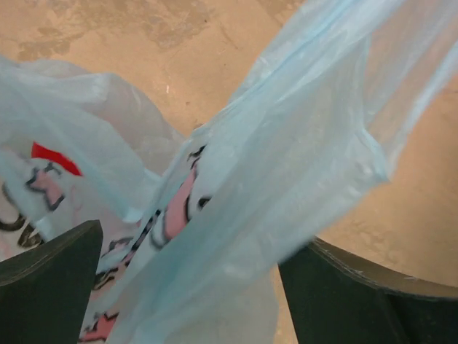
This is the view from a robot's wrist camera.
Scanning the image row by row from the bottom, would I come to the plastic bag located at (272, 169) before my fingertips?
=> No.
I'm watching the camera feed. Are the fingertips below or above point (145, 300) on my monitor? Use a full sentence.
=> In the image, the fingertips are above point (145, 300).
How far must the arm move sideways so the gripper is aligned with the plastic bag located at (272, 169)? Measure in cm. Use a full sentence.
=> The side-to-side move that centers the gripper on the plastic bag located at (272, 169) is 2.9 cm to the right.
